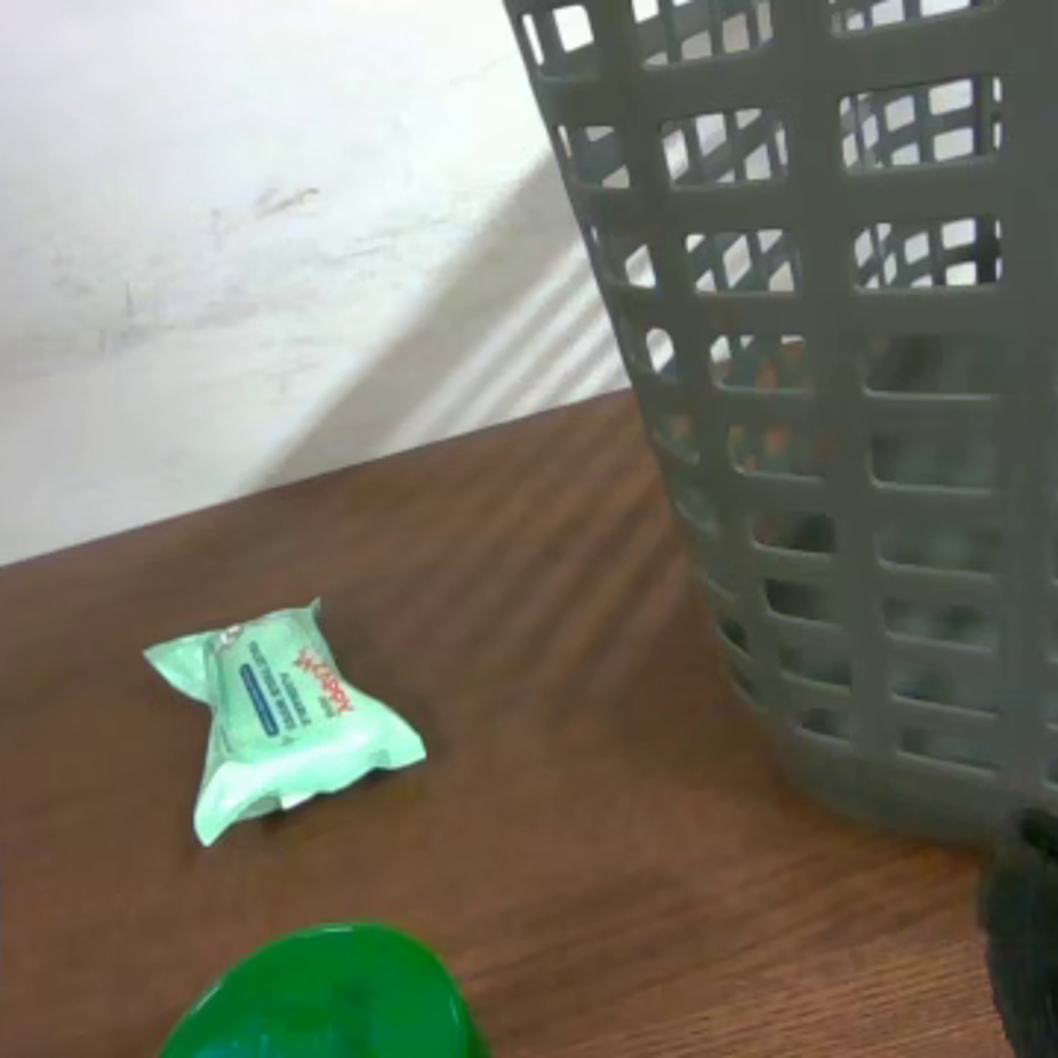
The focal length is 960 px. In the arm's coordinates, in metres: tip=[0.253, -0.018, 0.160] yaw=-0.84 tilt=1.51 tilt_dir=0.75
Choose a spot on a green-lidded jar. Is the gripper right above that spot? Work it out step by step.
Green-lidded jar: at (339, 994)
Going straight down, the gripper lands: below the image
Gap right in the image ≈ -0.057 m
Gap up in the image ≈ 0.053 m
Image right, in the arm's axes = (cos(yaw), sin(yaw)) = (cos(-0.84), sin(-0.84)) = (0.667, -0.745)
Image up, in the arm's axes = (-sin(yaw), cos(yaw)) = (0.745, 0.667)
Move = gap right × image right + gap up × image up = -0.057 × (0.667, -0.745) + 0.053 × (0.745, 0.667) = (0.001, 0.078) m
New position = tip + move = (0.253, -0.018) + (0.001, 0.078) = (0.254, 0.060) m
Distance to move = √(0.001² + 0.078²) = 0.078 m
Lined up (within 0.02 m)? 0.078 ≥ 0.02, so no
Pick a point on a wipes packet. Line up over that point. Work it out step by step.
Wipes packet: at (301, 736)
Going straight down, the gripper lands: below the image
Gap right in the image ≈ -0.119 m
Gap up in the image ≈ 0.205 m
Image right, in the arm's axes = (cos(yaw), sin(yaw)) = (cos(-0.84), sin(-0.84)) = (0.667, -0.745)
Image up, in the arm's axes = (-sin(yaw), cos(yaw)) = (0.745, 0.667)
Move = gap right × image right + gap up × image up = -0.119 × (0.667, -0.745) + 0.205 × (0.745, 0.667) = (0.073, 0.225) m
New position = tip + move = (0.253, -0.018) + (0.073, 0.225) = (0.326, 0.207) m
Distance to move = √(0.073² + 0.225²) = 0.237 m
Lined up before moving (within 0.02 m)? 0.237 ≥ 0.02, so no
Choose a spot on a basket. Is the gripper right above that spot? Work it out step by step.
Basket: at (1021, 245)
Going straight down, the gripper lands: below the image
Gap right in the image ≈ 0.090 m
Gap up in the image ≈ 0.095 m
Image right, in the arm's axes = (cos(yaw), sin(yaw)) = (cos(-0.84), sin(-0.84)) = (0.667, -0.745)
Image up, in the arm's axes = (-sin(yaw), cos(yaw)) = (0.745, 0.667)
Move = gap right × image right + gap up × image up = 0.090 × (0.667, -0.745) + 0.095 × (0.745, 0.667) = (0.131, -0.004) m
New position = tip + move = (0.253, -0.018) + (0.131, -0.004) = (0.384, -0.022) m
Distance to move = √(0.131² + (-0.004)²) = 0.131 m
Lined up (within 0.02 m)? 0.131 ≥ 0.02, so no
